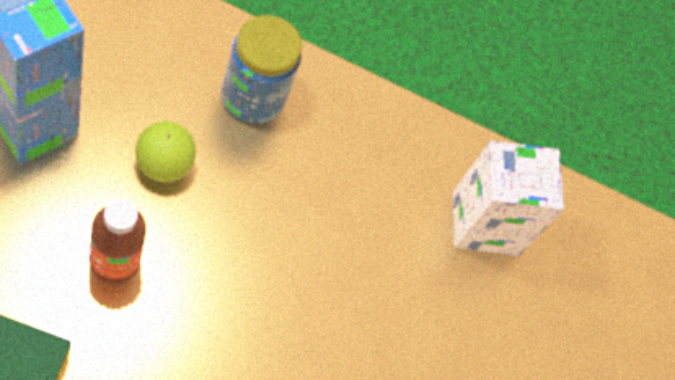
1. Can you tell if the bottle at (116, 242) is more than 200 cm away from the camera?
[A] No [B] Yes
[A] No
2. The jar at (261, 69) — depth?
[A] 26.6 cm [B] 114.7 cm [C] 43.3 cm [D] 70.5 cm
[B] 114.7 cm
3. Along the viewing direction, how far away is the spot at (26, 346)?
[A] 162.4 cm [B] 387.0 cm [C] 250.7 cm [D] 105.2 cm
[D] 105.2 cm
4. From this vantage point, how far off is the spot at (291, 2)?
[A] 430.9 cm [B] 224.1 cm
[B] 224.1 cm
